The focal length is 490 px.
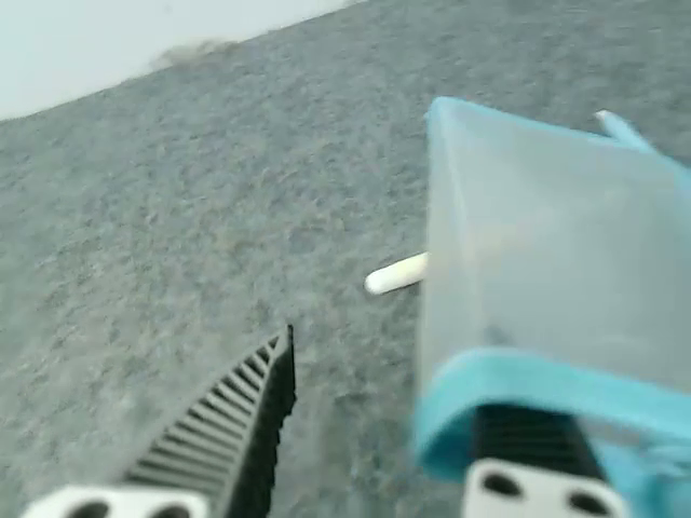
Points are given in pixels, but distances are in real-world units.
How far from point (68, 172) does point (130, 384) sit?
159mm

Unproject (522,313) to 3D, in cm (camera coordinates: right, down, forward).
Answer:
(6.1, 1.8, 16.7)

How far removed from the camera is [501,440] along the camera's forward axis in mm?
79

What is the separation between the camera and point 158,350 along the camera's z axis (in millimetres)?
222

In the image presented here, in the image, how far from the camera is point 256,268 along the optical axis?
23.8cm

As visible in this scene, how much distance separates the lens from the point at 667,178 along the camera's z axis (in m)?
0.202

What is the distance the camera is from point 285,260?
0.778 feet

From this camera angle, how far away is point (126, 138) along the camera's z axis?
31.2 centimetres

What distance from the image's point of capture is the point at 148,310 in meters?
0.236

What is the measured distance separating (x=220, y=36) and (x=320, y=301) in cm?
24.8

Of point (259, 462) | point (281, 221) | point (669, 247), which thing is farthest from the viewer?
point (281, 221)

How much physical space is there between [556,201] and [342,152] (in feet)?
0.402

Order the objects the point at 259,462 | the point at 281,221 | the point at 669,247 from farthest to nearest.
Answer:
1. the point at 281,221
2. the point at 669,247
3. the point at 259,462

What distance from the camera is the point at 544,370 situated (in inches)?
3.75

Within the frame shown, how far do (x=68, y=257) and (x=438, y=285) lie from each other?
0.199 metres

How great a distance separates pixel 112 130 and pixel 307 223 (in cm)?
16.4

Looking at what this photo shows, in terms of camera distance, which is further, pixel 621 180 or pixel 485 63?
pixel 485 63

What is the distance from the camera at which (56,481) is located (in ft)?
0.641

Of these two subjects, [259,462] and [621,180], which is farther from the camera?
[621,180]

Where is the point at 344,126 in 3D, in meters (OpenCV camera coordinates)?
(0.000, -0.080, 0.289)

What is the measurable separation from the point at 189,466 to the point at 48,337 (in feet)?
0.665

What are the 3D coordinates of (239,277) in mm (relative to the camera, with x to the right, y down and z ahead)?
(-51, 7, 236)

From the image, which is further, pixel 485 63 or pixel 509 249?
pixel 485 63
